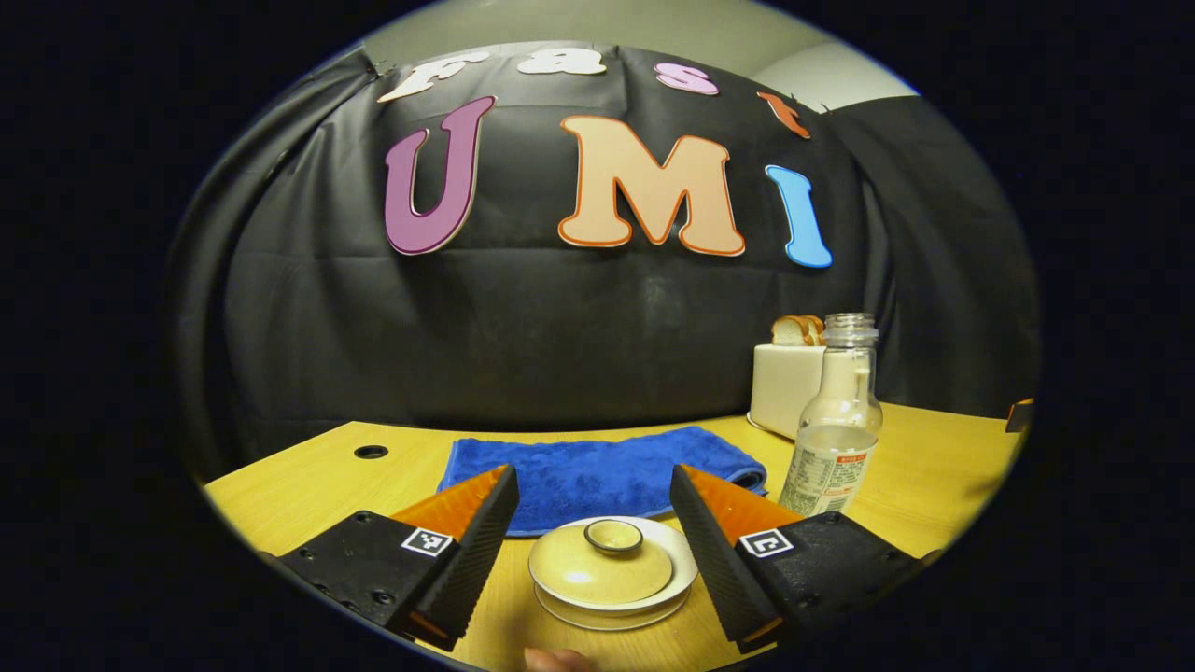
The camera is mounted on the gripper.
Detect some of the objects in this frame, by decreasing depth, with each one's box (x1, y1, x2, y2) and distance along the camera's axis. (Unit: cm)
1. blue letter I: [765, 165, 832, 268], 50.6 cm
2. orange letter M: [558, 116, 745, 256], 42.5 cm
3. purple letter U: [384, 96, 496, 255], 40.1 cm
4. blue towel: [437, 427, 766, 537], 24.4 cm

